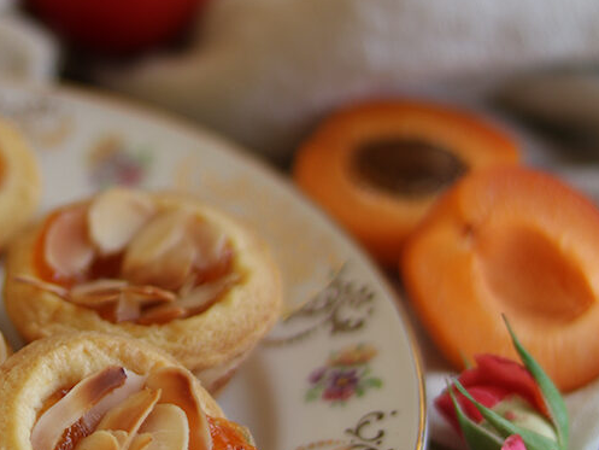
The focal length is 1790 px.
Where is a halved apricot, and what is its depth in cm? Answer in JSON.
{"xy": [393, 164], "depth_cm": 41.2}
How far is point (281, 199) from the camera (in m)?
0.396
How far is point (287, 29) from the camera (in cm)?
42.0
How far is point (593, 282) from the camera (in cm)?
35.7
